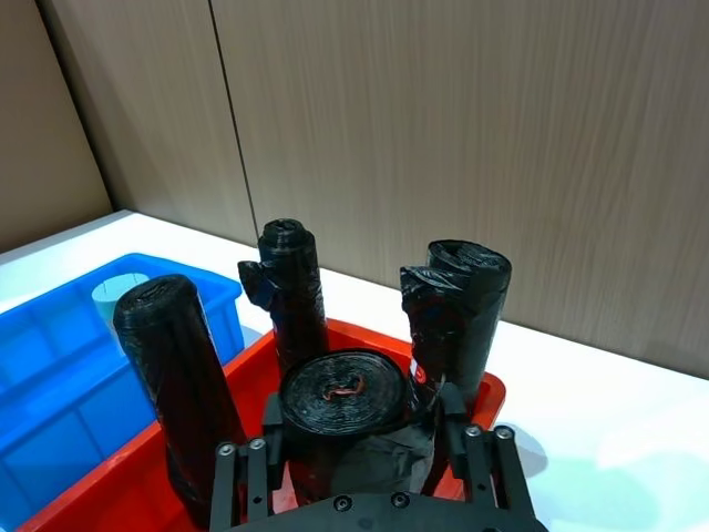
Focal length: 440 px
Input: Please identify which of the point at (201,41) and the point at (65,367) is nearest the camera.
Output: The point at (65,367)
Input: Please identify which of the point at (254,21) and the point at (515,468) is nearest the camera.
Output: The point at (515,468)
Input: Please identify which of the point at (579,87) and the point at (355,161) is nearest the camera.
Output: The point at (579,87)
